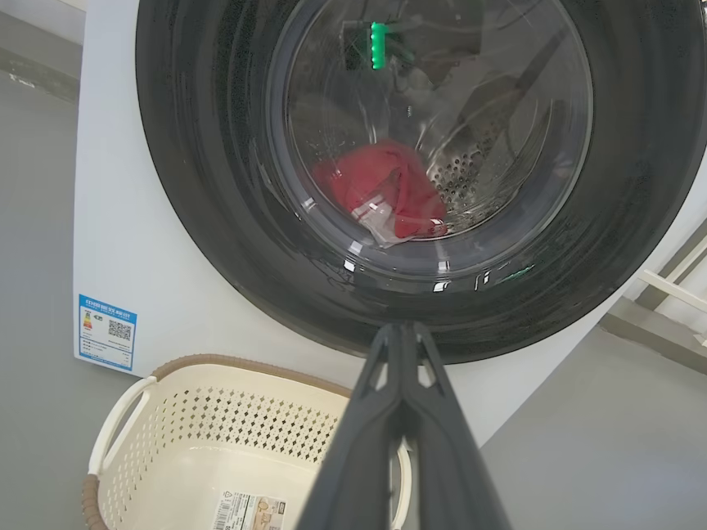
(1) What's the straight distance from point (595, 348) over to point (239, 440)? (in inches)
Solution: 41.3in
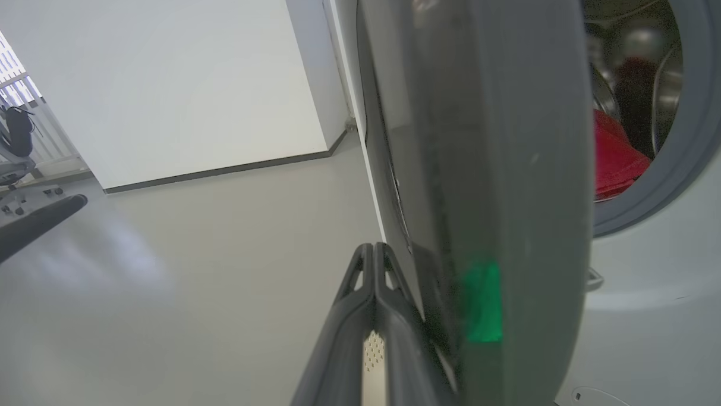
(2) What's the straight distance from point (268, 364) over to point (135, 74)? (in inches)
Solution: 67.7in
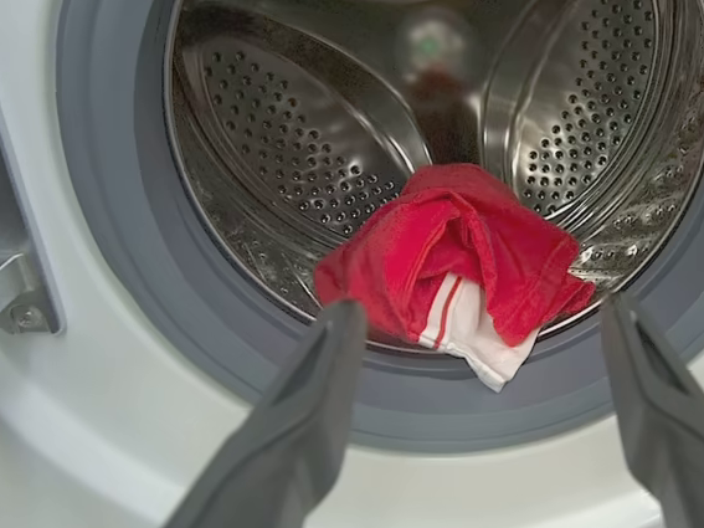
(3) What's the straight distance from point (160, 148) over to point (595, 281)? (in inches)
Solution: 10.5in
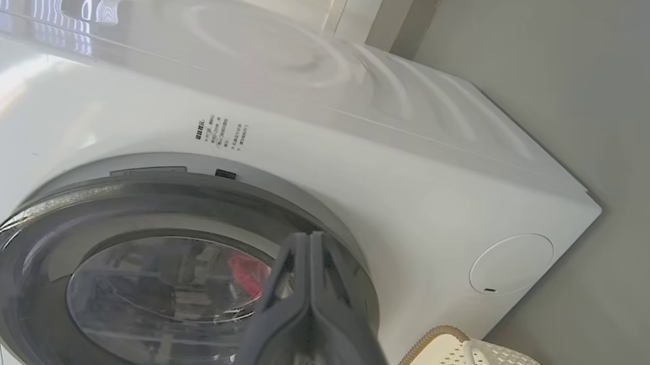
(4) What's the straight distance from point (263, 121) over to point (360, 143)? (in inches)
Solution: 3.7in
